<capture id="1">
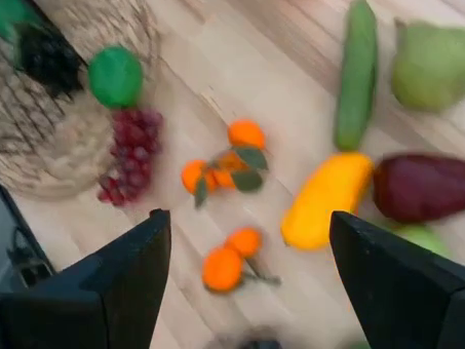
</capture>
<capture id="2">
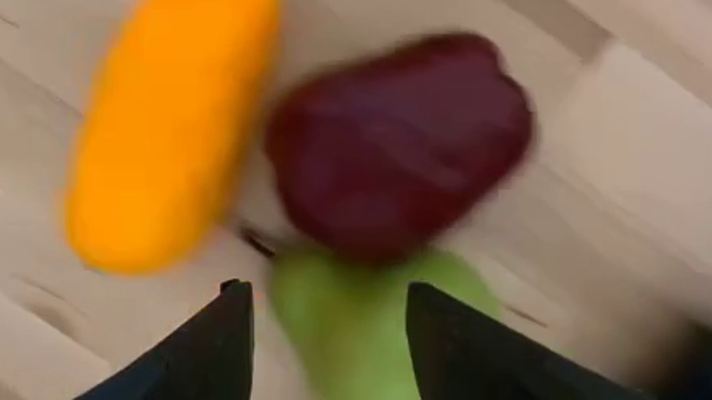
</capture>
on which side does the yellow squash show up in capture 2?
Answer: left
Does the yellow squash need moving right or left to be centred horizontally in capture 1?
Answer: left
